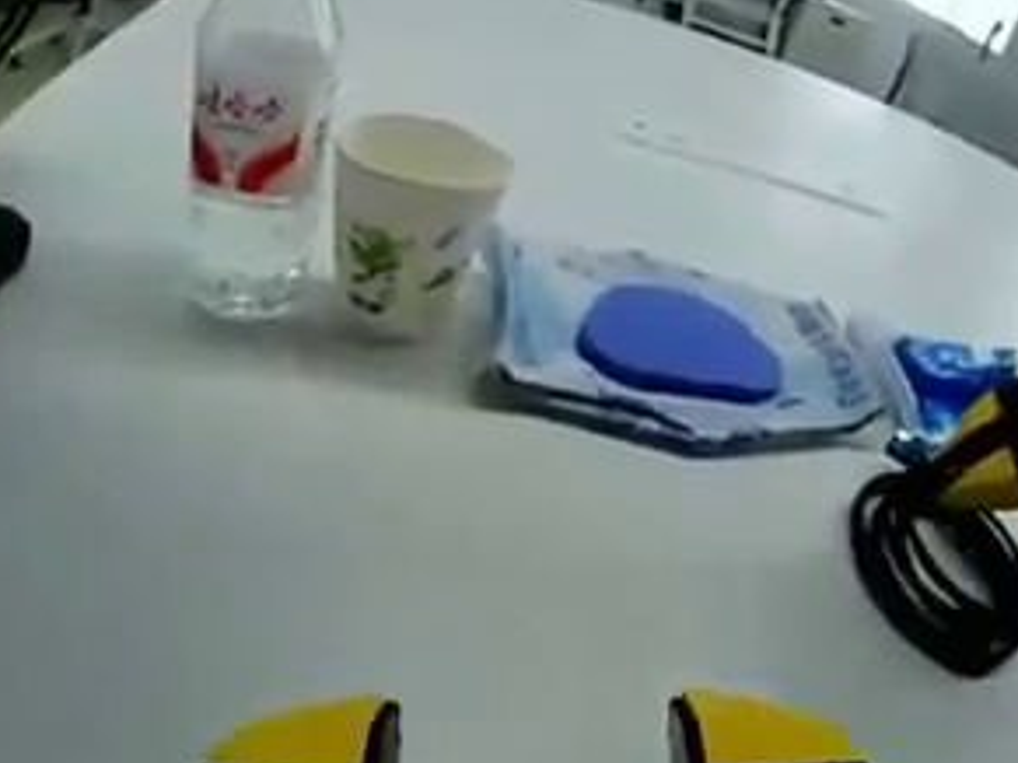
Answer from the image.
Express the location of the blue disc relative to the camera as a 3D vector in meters, with the axes being x right, y down, z forward. -> (0.064, -0.019, 0.355)
xyz of the paper cup relative to the camera, in meters, axes x right, y down, z forward. -> (-0.045, -0.055, 0.278)
